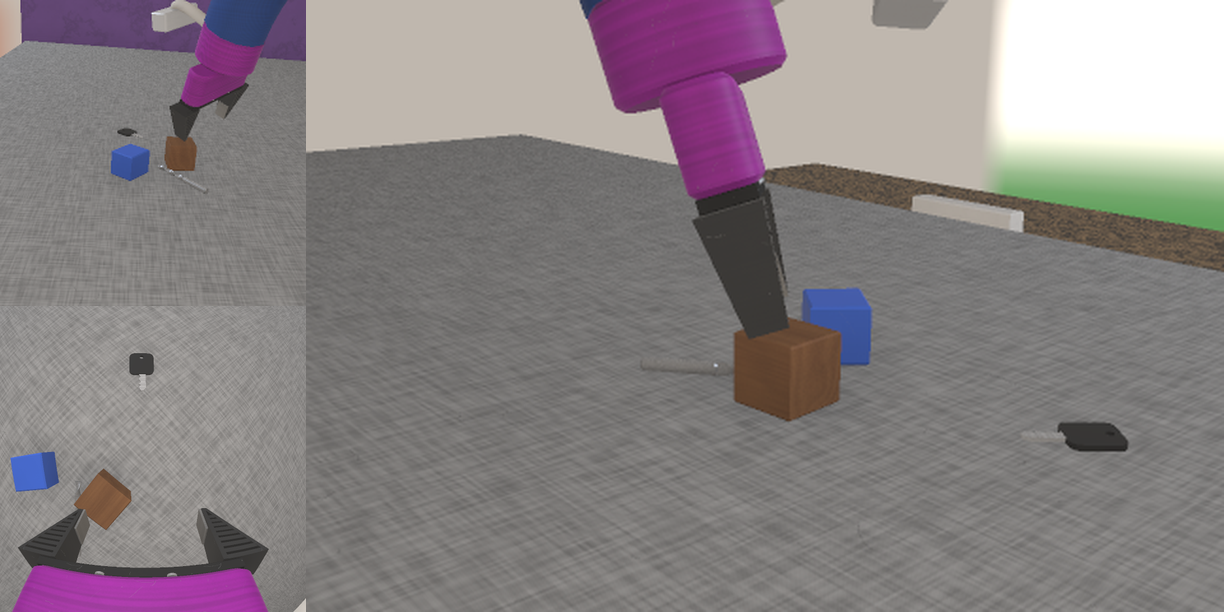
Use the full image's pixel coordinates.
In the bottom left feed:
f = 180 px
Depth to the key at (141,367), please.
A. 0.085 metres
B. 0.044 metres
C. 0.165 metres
C
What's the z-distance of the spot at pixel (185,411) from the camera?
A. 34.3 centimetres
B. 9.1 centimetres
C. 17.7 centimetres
C
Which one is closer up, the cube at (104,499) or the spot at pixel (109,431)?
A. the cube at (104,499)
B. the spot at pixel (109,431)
A
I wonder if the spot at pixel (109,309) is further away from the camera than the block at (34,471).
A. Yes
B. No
A
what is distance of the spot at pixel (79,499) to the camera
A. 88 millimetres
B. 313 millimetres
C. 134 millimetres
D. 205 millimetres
C
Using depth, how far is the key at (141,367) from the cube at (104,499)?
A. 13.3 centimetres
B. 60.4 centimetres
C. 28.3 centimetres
A
